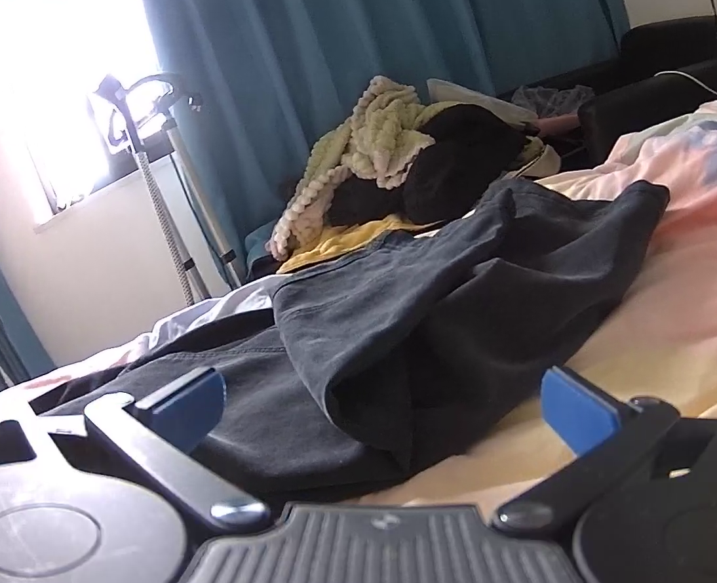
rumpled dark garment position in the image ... (426, 310)
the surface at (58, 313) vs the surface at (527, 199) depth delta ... 50.6 inches
